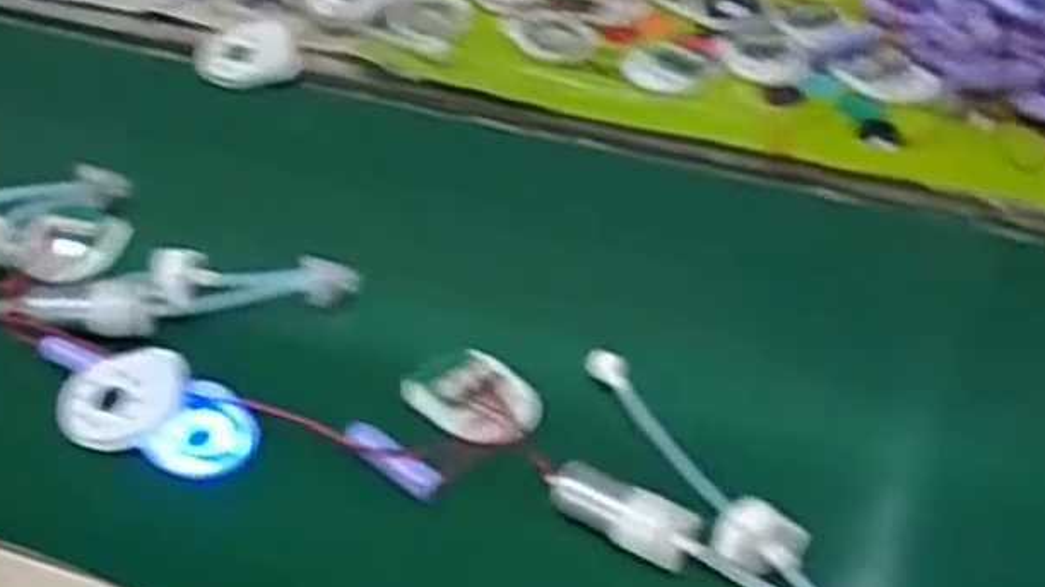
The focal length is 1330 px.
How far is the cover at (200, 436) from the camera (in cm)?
61.8
